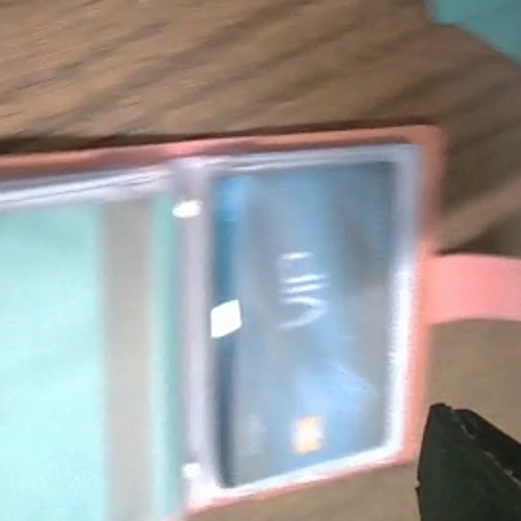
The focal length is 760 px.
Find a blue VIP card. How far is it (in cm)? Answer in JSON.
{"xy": [302, 233], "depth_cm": 19.7}
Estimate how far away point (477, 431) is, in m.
0.082
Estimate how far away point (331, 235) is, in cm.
20.0
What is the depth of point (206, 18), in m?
0.184
